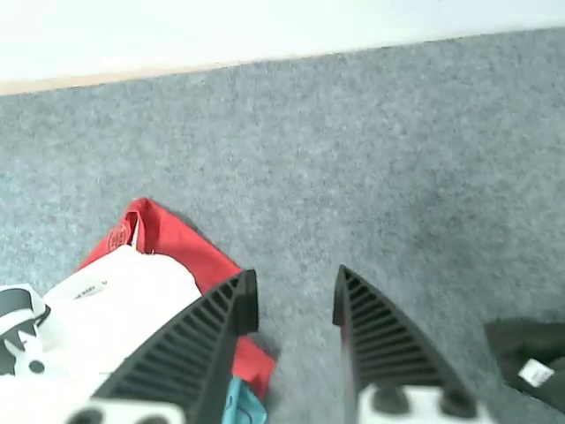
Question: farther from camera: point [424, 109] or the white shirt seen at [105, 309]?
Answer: point [424, 109]

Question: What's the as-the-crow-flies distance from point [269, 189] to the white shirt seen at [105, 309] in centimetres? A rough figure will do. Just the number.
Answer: 18

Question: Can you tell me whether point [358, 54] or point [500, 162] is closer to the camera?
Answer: point [500, 162]

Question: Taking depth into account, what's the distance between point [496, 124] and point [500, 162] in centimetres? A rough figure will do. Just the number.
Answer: 4

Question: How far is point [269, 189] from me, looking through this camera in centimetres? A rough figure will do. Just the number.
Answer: 39

